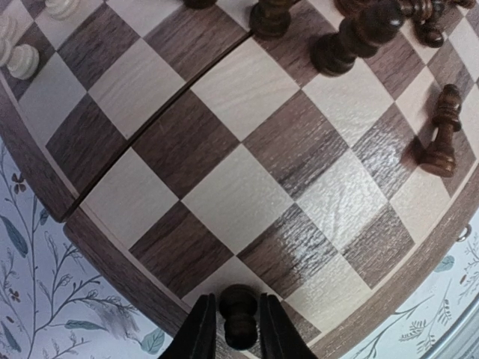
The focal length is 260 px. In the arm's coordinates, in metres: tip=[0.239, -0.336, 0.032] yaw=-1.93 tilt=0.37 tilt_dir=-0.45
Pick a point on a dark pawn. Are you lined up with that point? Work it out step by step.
Dark pawn: pixel (238, 303)
Spot straight below the gripper: (238, 304)
Error right in the image ≈ 0.000 m
Error up in the image ≈ 0.005 m
Image right, in the arm's axes = (cos(yaw), sin(yaw)) = (cos(-1.93), sin(-1.93)) = (-0.352, -0.936)
Image up, in the arm's axes = (-sin(yaw), cos(yaw)) = (0.936, -0.352)
Move = error right × image right + error up × image up = 0.000 × (-0.352, -0.936) + 0.005 × (0.936, -0.352) = (0.005, -0.002) m
New position = tip + move = (0.239, -0.336) + (0.005, -0.002) = (0.244, -0.338) m
Distance to move = √(0.005² + (-0.002)²) = 0.005 m
Lined up (within 0.02 m)? 0.005 < 0.02, so yes
